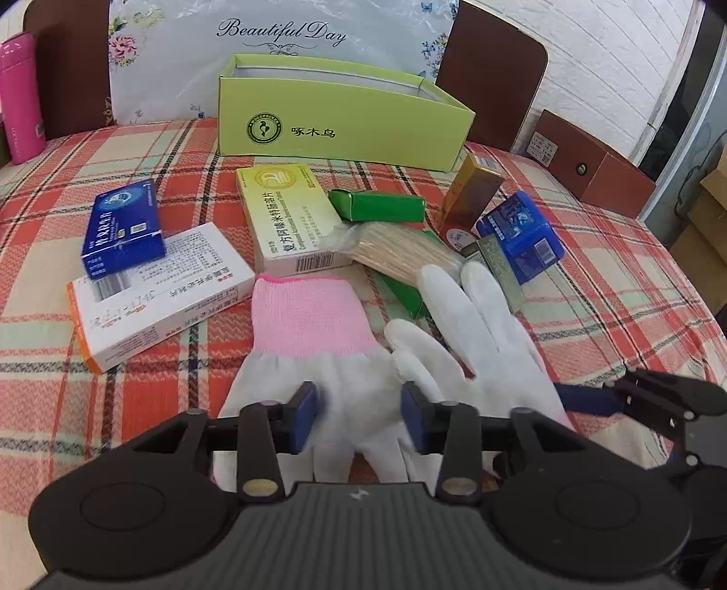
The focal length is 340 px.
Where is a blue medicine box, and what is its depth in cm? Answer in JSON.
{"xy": [122, 234], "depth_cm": 16.5}
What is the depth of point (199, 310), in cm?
17.7
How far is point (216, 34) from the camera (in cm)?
29.7
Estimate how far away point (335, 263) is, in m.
0.236
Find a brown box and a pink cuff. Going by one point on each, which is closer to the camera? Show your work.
Brown box: pixel (599, 177), depth: about 44.4 cm
Pink cuff: pixel (299, 316), depth: about 19.6 cm
Comparison: 19.6 < 44.4
Closer to the camera: pink cuff
